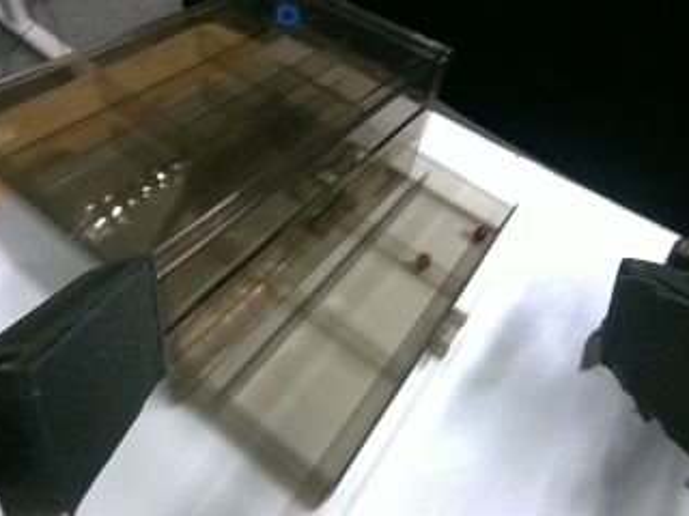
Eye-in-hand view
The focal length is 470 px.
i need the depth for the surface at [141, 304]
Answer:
86 mm
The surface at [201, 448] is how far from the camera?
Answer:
221 mm
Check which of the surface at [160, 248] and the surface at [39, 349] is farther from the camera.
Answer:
The surface at [160, 248]
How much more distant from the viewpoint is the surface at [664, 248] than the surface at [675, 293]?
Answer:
283 mm
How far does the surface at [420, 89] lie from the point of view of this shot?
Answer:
283 mm
